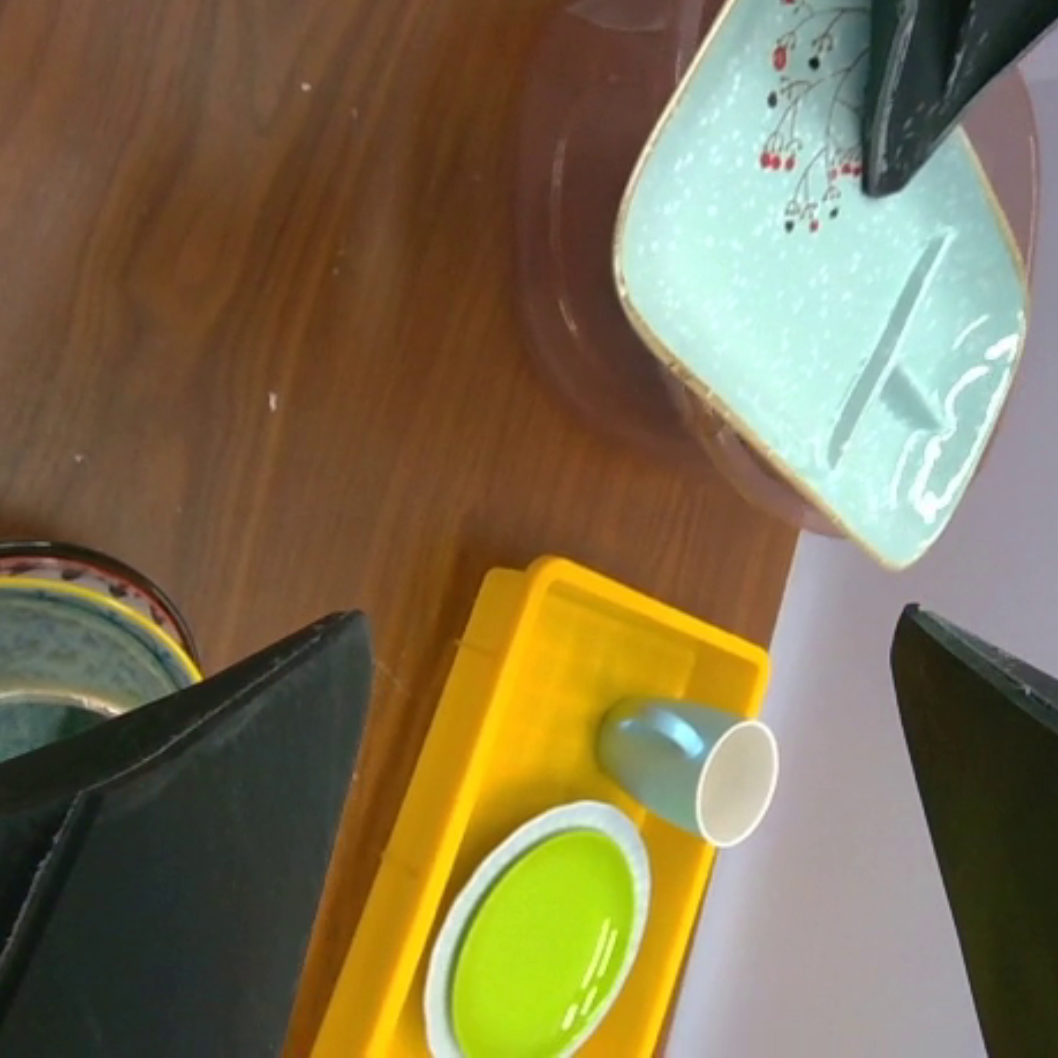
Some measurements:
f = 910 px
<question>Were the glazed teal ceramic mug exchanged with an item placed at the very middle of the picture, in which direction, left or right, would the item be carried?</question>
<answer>right</answer>
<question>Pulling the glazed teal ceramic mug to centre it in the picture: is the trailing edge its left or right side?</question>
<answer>right</answer>
